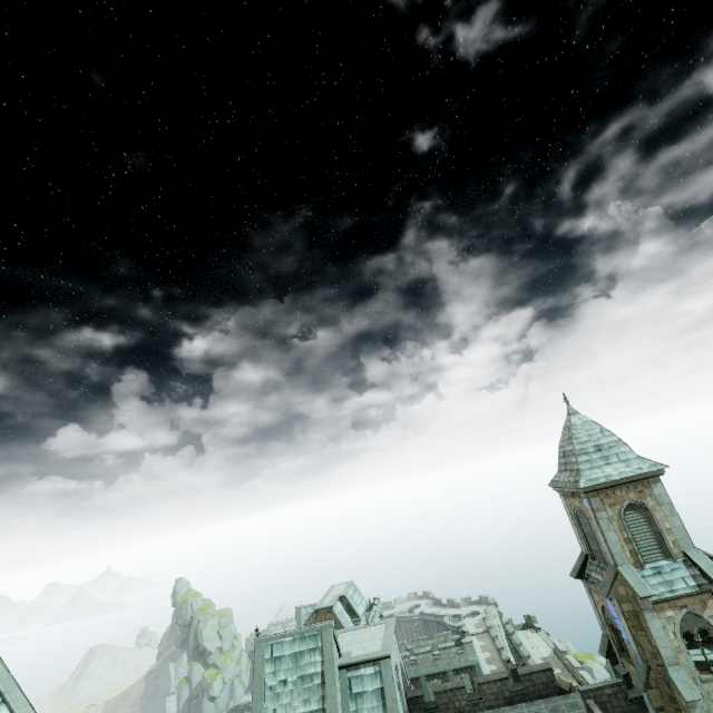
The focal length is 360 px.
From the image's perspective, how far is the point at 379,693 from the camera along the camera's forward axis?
22.6 m

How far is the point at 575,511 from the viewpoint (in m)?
26.3

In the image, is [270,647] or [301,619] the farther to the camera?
[301,619]

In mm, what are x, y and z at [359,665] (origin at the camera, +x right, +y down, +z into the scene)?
(185, 20501, 23641)

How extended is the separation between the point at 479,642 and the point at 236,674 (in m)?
50.4

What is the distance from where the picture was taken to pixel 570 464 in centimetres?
2642

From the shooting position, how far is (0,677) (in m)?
19.7

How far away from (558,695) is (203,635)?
75434mm

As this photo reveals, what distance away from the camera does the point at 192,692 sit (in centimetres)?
7075

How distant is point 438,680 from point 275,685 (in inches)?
1106

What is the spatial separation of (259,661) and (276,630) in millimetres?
64713

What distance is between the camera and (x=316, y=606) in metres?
42.7

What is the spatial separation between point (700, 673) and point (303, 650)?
23147mm

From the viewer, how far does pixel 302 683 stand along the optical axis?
22656mm

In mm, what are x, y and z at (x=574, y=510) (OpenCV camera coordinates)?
(16161, 11449, 26453)

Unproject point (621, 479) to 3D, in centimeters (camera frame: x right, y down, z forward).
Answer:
(1759, 818, 2370)

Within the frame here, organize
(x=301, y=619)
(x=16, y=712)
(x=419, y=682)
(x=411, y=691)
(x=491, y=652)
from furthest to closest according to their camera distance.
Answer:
(x=491, y=652) > (x=301, y=619) > (x=419, y=682) > (x=411, y=691) > (x=16, y=712)

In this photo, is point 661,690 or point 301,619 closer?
point 661,690

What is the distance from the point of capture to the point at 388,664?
23281mm

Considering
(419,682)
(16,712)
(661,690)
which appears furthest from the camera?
(419,682)

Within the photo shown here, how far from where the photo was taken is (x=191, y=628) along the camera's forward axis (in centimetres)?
7750

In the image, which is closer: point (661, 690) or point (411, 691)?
point (661, 690)

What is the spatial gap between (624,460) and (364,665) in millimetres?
22303
